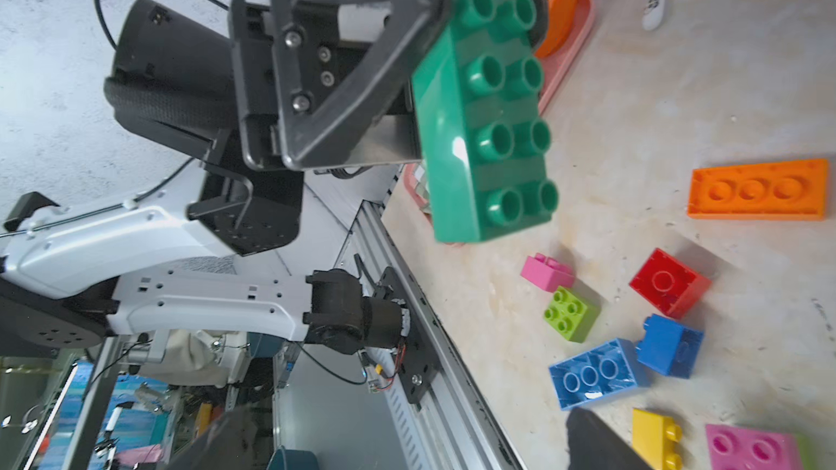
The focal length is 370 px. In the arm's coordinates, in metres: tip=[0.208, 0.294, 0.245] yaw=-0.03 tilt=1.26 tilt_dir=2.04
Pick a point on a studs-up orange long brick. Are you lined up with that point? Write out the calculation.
Studs-up orange long brick: at (766, 191)
Going straight down, the gripper lands at: (726, 434)
Gap right in the image ≈ 0.054 m
Gap up in the image ≈ 0.120 m
Image right, in the arm's axes = (cos(yaw), sin(yaw)) = (cos(-0.03), sin(-0.03)) = (1.000, -0.030)
Image up, in the arm's axes = (-sin(yaw), cos(yaw)) = (0.030, 1.000)
Move = gap right × image right + gap up × image up = 0.054 × (1.000, -0.030) + 0.120 × (0.030, 1.000) = (0.058, 0.118) m
Goal = tip + move = (0.208, 0.294) + (0.058, 0.118) = (0.266, 0.412) m
Distance to move = √(0.058² + 0.118²) = 0.131 m
Lined up (within 0.02 m)? 0.131 ≥ 0.02, so no
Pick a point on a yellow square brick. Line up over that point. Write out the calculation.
Yellow square brick: at (657, 433)
Going straight down, the gripper lands at: (726, 434)
Gap right in the image ≈ -0.045 m
Gap up in the image ≈ 0.002 m
Image right, in the arm's axes = (cos(yaw), sin(yaw)) = (cos(-0.03), sin(-0.03)) = (1.000, -0.030)
Image up, in the arm's axes = (-sin(yaw), cos(yaw)) = (0.030, 1.000)
Move = gap right × image right + gap up × image up = -0.045 × (1.000, -0.030) + 0.002 × (0.030, 1.000) = (-0.045, 0.003) m
Goal = tip + move = (0.208, 0.294) + (-0.045, 0.003) = (0.163, 0.297) m
Distance to move = √((-0.045)² + 0.003²) = 0.045 m
Lined up already (within 0.02 m)? 0.045 ≥ 0.02, so no
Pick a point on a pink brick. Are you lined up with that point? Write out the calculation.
Pink brick: at (544, 273)
Going straight down, the gripper lands at: (726, 434)
Gap right in the image ≈ -0.095 m
Gap up in the image ≈ 0.114 m
Image right, in the arm's axes = (cos(yaw), sin(yaw)) = (cos(-0.03), sin(-0.03)) = (1.000, -0.030)
Image up, in the arm's axes = (-sin(yaw), cos(yaw)) = (0.030, 1.000)
Move = gap right × image right + gap up × image up = -0.095 × (1.000, -0.030) + 0.114 × (0.030, 1.000) = (-0.092, 0.117) m
Goal = tip + move = (0.208, 0.294) + (-0.092, 0.117) = (0.116, 0.411) m
Distance to move = √((-0.092)² + 0.117²) = 0.149 m
Lined up (within 0.02 m)? 0.149 ≥ 0.02, so no
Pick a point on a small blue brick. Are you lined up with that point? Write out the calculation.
Small blue brick: at (668, 349)
Going straight down, the gripper lands at: (726, 434)
Gap right in the image ≈ -0.018 m
Gap up in the image ≈ 0.042 m
Image right, in the arm's axes = (cos(yaw), sin(yaw)) = (cos(-0.03), sin(-0.03)) = (1.000, -0.030)
Image up, in the arm's axes = (-sin(yaw), cos(yaw)) = (0.030, 1.000)
Move = gap right × image right + gap up × image up = -0.018 × (1.000, -0.030) + 0.042 × (0.030, 1.000) = (-0.017, 0.043) m
Goal = tip + move = (0.208, 0.294) + (-0.017, 0.043) = (0.191, 0.337) m
Distance to move = √((-0.017)² + 0.043²) = 0.046 m
Lined up (within 0.02 m)? 0.046 ≥ 0.02, so no
